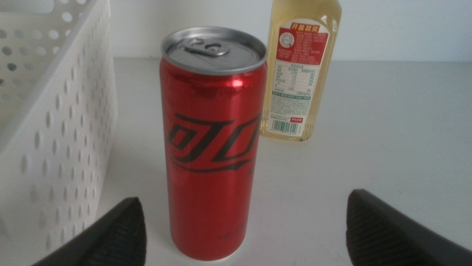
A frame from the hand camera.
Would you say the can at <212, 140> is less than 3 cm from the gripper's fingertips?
no
